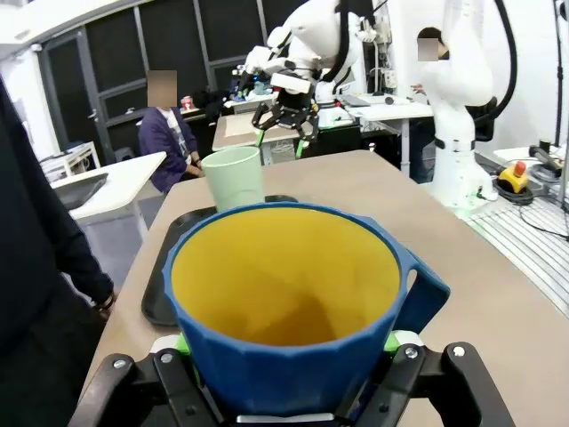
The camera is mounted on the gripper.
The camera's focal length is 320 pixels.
[request] is the dark blue mug at x=288, y=310 closer than 10 in to the camera
[reply] Yes.
[request] Pixel x=254, y=187 and pixel x=463, y=82: which of them is farther from the lens?
[reply] Pixel x=463, y=82.
[request] Could you estimate how far pixel x=497, y=30 is from the camera?
[reply] Roughly 84.9 in.
[request] How far does pixel x=200, y=188 lie from the point of view of this shot?
[reply] Roughly 31.2 in.
